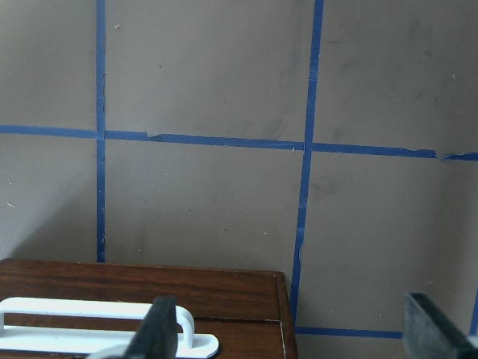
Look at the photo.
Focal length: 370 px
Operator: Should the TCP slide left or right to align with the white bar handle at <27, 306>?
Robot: Left
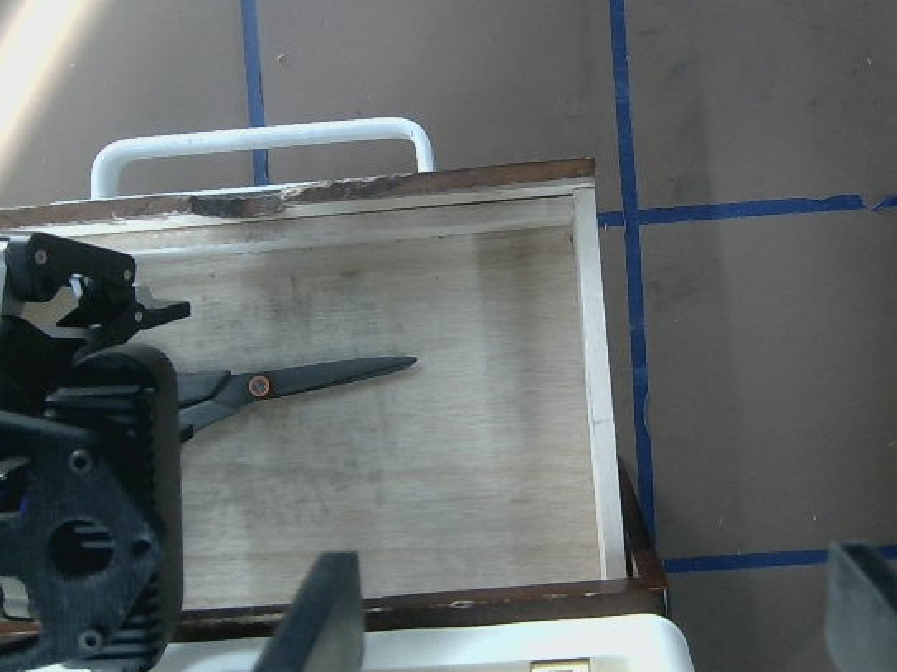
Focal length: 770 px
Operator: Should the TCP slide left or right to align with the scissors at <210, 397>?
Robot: Left
